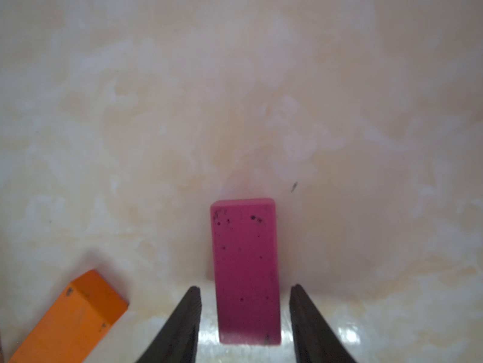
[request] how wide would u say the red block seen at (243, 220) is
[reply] 3 cm
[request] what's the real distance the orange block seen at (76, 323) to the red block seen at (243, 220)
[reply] 10 cm
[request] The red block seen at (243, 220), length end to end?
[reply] 6 cm
